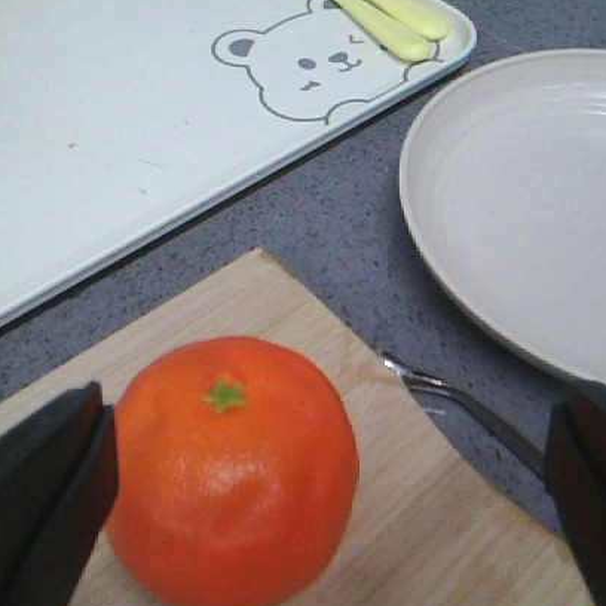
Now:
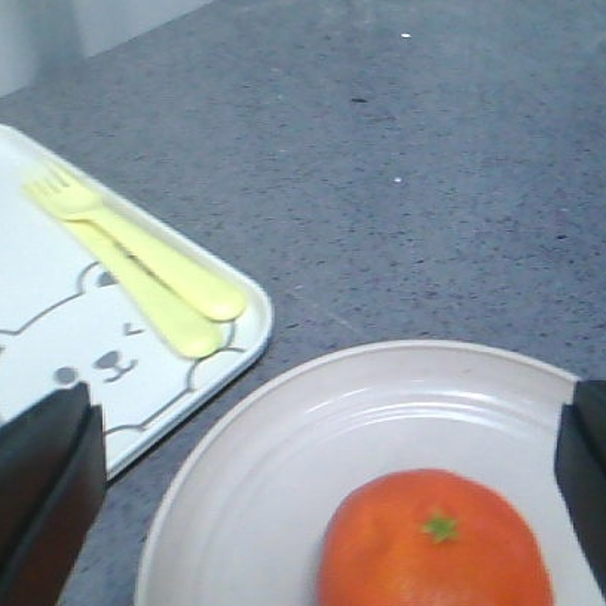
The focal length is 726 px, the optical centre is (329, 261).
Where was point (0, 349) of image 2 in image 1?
[252, 42]
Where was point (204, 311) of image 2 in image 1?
[416, 30]
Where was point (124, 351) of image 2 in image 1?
[350, 53]
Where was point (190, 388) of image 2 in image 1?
[407, 80]
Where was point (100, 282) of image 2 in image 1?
[325, 6]
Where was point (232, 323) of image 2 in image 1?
[437, 43]
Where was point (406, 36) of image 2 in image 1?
out of view
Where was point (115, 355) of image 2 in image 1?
[343, 55]
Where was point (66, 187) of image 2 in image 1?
out of view
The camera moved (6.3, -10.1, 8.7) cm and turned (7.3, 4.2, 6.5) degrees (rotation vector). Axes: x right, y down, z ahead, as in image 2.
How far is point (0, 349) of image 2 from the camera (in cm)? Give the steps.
Same point in image 1: (252, 42)
Lens distortion: small
Without the rotation = (252, 42) rotated by (-7.3, -4.2, -6.5) degrees = (182, 150)
Disparity in y = 150 − 349 = -199 px
Pixels from centre = 150 − 261 = -111 px
Depth = (focal length × move down − pixels from centre × move ahead) ÷ disparity = (726 × (-10.1) − (-111) × 8.7) ÷ (-199) = (-7332.6 − (-965.7)) ÷ (-199) = -6366.9 ÷ (-199) = 32.0 cm
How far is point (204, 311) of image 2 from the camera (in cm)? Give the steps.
Same point in image 1: (416, 30)
Lens distortion: small
Without the rotation = (416, 30) rotated by (-7.3, -4.2, -6.5) degrees = (340, 124)
Disparity in y = 124 − 311 = -187 px
Pixels from centre = 124 − 261 = -137 px
Depth = (focal length × move down − pixels from centre × move ahead) ÷ disparity = (726 × (-10.1) − (-137) × 8.7) ÷ (-187) = (-7332.6 − (-1191.9)) ÷ (-187) = -6140.7 ÷ (-187) = 32.8 cm
